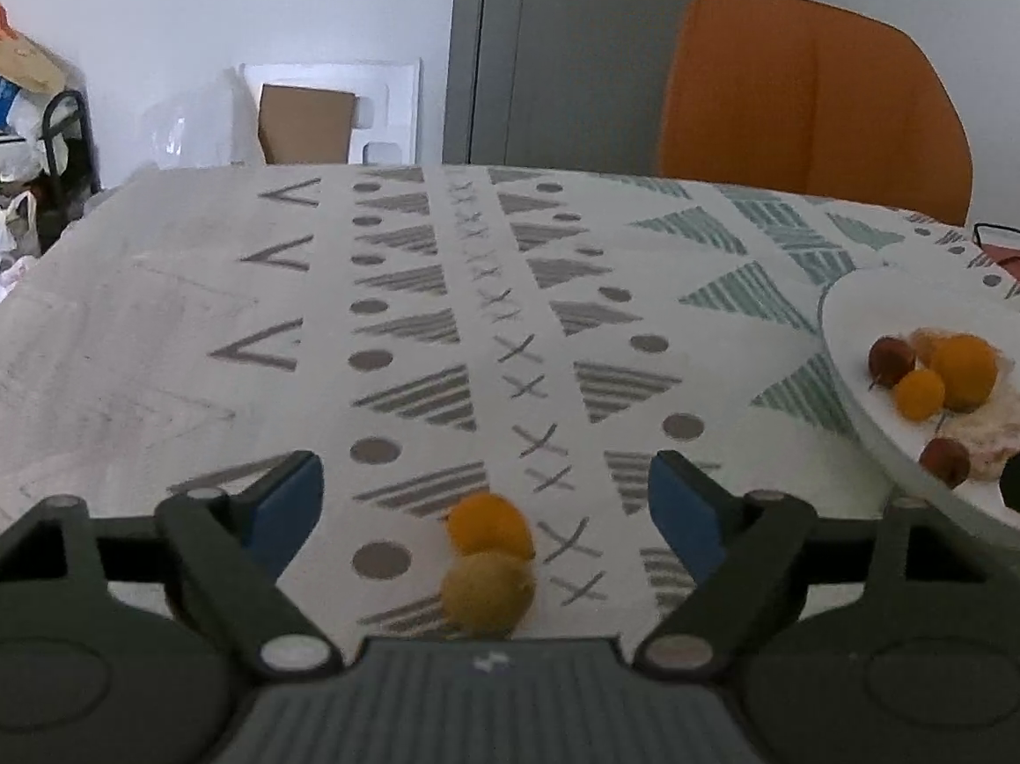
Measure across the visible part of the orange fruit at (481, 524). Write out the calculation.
Actual span ≈ 2.7 cm
Edges: (447, 521), (530, 529)
Span in the image = √((530 − 447)² + (529 − 521)²) = 83 px
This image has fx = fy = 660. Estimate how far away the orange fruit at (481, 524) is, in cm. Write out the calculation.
Depth = focal length × actual span / span in the image = 660 × 2.7 / 83 = 21.5 cm
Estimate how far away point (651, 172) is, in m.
1.77
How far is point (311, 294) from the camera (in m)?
0.32
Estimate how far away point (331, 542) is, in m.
0.20
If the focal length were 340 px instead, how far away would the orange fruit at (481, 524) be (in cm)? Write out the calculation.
Depth = focal length × actual span / span in the image = 340 × 2.7 / 83 = 11.1 cm
